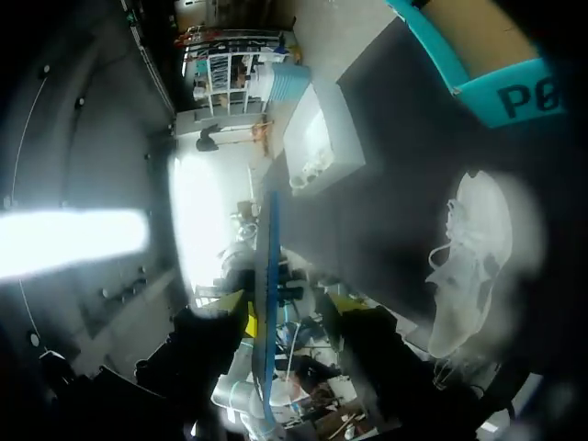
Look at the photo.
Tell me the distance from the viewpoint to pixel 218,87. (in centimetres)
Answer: 310.8 cm
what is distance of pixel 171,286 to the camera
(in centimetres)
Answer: 420.6 cm
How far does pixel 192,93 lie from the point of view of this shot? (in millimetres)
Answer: 3915 mm
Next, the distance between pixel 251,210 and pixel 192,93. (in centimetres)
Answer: 369.9 cm
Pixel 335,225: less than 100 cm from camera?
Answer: yes
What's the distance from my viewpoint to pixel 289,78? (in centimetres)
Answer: 199.3 cm
